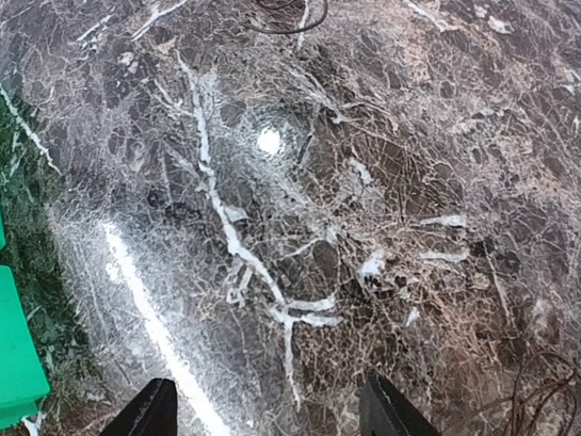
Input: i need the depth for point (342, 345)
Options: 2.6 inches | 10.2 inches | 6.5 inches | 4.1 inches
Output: 6.5 inches
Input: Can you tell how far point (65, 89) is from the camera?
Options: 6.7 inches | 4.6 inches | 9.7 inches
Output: 9.7 inches
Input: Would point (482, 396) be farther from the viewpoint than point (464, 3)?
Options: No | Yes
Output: No
